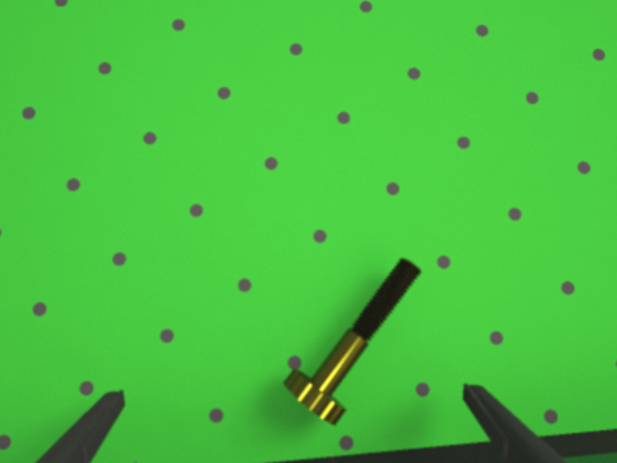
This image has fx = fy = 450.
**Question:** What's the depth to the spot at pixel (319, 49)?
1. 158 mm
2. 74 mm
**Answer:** 1. 158 mm

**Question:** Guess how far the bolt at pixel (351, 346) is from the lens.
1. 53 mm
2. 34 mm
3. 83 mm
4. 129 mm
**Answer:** 4. 129 mm

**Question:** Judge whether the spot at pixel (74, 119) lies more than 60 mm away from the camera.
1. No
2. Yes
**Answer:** 2. Yes

